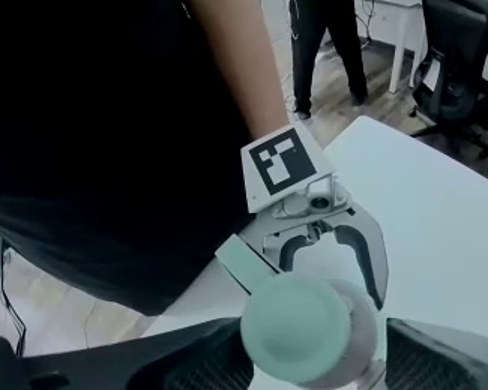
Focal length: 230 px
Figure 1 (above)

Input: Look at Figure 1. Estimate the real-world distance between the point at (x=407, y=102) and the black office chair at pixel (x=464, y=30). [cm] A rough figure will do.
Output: 104 cm
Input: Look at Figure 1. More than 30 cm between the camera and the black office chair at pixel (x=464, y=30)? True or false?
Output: True
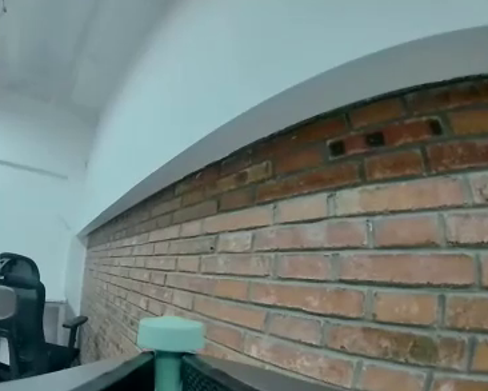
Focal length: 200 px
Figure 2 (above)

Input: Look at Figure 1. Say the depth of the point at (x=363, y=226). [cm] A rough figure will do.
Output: 21 cm
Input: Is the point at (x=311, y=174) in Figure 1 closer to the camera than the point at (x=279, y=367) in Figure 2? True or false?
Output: True
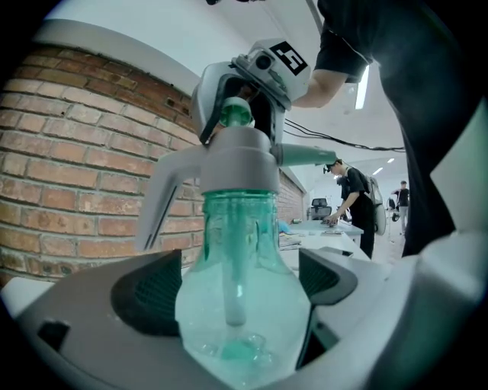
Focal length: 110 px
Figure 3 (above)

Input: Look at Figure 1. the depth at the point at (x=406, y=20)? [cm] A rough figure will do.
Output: 109 cm
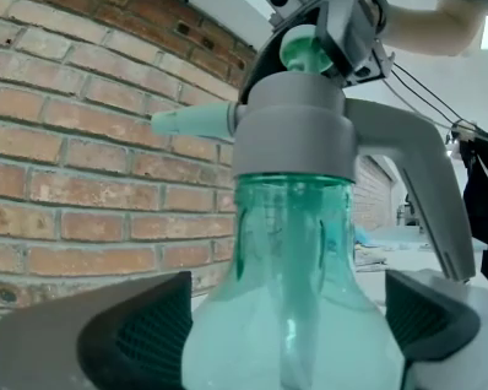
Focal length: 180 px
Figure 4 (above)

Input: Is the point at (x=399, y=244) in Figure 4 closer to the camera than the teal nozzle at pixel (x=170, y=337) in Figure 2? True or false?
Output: False
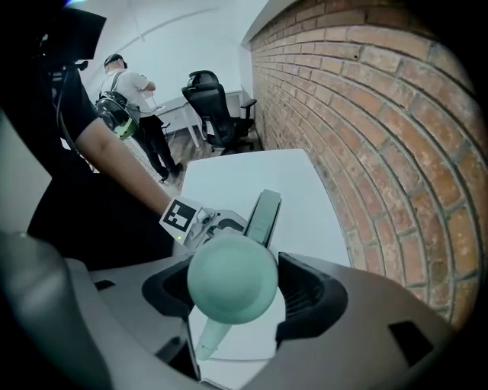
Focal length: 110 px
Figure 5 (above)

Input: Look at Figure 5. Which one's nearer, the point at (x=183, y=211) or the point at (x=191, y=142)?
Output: The point at (x=183, y=211)
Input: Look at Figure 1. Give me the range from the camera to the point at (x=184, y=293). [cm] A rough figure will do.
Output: 44 cm
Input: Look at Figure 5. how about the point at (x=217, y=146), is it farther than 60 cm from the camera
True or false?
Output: True
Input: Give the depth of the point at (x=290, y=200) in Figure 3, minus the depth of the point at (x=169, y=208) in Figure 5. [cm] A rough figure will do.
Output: 146 cm
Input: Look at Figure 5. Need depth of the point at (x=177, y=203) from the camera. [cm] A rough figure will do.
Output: 22 cm
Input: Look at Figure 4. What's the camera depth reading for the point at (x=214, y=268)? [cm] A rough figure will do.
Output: 44 cm
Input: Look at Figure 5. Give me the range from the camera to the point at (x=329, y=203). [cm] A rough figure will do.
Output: 37 cm
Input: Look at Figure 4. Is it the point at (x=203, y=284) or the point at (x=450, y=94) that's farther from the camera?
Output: The point at (x=450, y=94)
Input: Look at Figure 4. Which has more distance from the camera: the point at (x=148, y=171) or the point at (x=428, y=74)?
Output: The point at (x=428, y=74)
